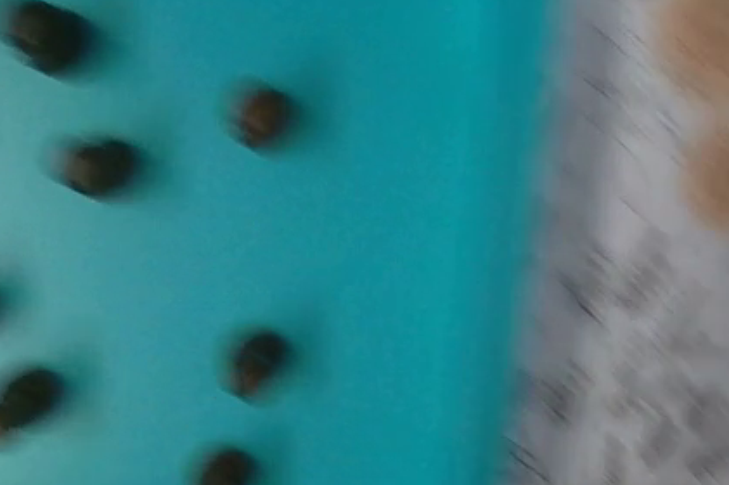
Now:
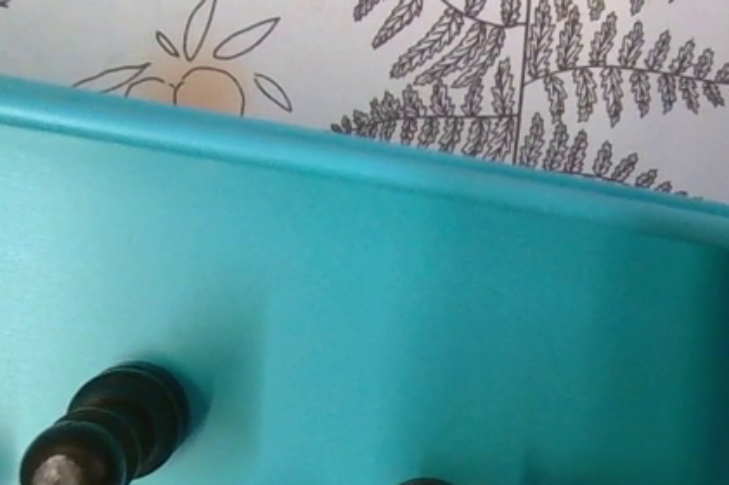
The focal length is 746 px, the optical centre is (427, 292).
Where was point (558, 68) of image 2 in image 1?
out of view
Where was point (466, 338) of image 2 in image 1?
[271, 0]
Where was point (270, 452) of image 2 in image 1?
[153, 73]
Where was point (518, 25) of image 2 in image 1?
out of view
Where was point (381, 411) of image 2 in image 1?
[221, 46]
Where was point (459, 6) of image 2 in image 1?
out of view
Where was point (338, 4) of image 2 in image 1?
out of view
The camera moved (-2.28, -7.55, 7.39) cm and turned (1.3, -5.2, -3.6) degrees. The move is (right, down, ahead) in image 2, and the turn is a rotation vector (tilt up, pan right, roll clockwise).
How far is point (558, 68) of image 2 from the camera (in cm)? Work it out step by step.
Match in image 1: out of view, so can't triangulate
Depth: about 10.9 cm
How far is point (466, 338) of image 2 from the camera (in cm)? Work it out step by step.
Match in image 1: (271, 0)
Lens distortion: small
With the camera's turn undone = (271, 0) rotated by (-1.3, 5.2, 3.6) degrees = (359, 16)
Parallax in y = 16 - 338 = -322 px
Pixels from centre = 16 - 292 = -276 px
Depth = (focal length * move down - pixels from centre * move ahead) / parallax = (746 * (-7.55) - (-276) * 7.39) / (-322) = (-5632.3 - (-2039.64)) / (-322) = -3592.66 / (-322) = 11.2 cm
